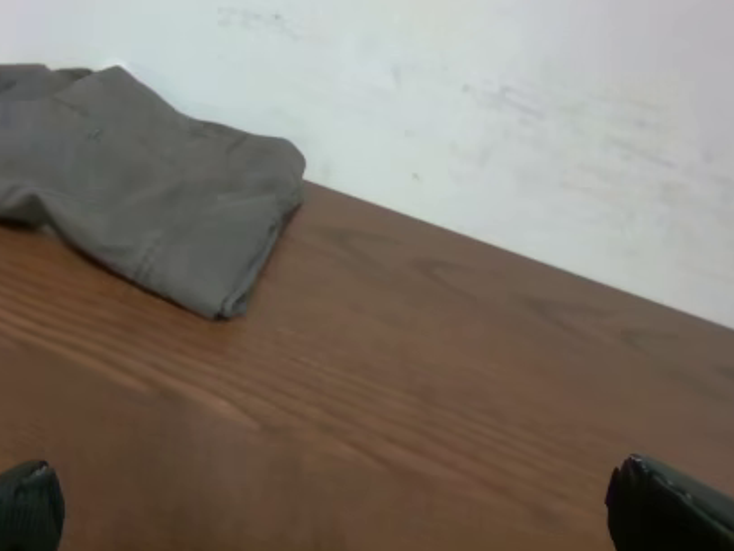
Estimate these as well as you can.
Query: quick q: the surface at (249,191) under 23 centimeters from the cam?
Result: no
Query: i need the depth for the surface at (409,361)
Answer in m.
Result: 0.412 meters from the camera.
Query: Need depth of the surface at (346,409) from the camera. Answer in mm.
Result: I'd say 351 millimeters.
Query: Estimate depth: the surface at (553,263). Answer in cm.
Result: Roughly 63.5 centimeters from the viewpoint.
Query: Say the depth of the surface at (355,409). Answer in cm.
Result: I'd say 35.3 centimeters.
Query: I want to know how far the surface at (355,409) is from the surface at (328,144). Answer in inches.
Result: Close to 12.6 inches.
